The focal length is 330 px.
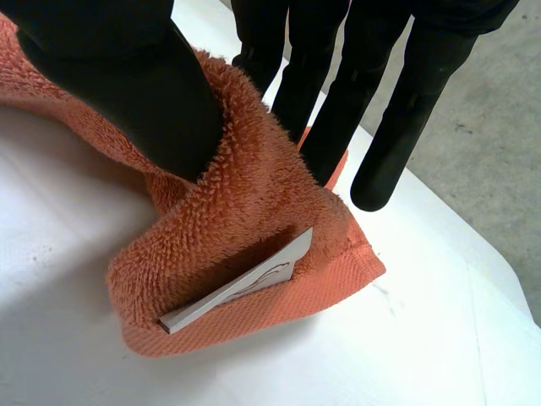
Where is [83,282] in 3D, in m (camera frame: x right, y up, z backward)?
(-0.078, -0.035, -0.139)

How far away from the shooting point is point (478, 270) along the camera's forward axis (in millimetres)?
443

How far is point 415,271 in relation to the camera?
32.8 centimetres

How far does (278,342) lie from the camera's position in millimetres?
178

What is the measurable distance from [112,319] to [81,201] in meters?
0.061

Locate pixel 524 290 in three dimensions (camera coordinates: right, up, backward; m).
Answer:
(0.455, -0.160, -0.584)

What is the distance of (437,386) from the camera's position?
23.2 centimetres

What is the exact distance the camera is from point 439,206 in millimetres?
552

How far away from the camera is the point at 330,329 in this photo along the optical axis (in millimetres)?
207

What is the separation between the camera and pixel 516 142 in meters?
0.518

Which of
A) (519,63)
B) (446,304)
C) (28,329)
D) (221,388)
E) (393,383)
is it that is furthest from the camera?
(519,63)

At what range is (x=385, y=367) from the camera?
214mm

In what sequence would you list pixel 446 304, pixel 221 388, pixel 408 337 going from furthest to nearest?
pixel 446 304
pixel 408 337
pixel 221 388

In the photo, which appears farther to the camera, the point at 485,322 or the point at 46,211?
the point at 485,322

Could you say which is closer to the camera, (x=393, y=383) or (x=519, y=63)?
(x=393, y=383)

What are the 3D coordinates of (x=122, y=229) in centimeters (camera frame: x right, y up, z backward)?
(-7.2, -1.5, -16.6)

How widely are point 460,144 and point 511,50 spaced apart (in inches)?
5.83

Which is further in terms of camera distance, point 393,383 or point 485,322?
point 485,322

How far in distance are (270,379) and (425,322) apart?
0.572 feet

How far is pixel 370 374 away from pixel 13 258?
197 mm

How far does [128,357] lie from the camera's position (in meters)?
0.132

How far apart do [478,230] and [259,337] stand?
55.8cm
